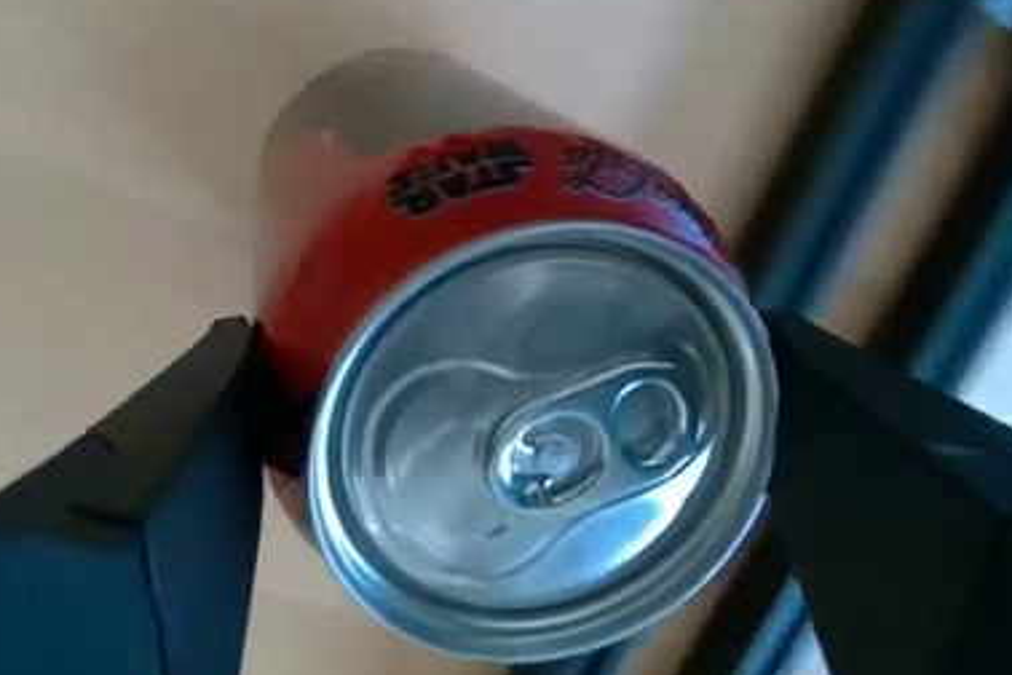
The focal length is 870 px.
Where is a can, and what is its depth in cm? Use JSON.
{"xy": [520, 416], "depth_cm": 9.1}
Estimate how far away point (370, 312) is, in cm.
8.5
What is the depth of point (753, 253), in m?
0.230
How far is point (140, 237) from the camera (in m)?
0.207
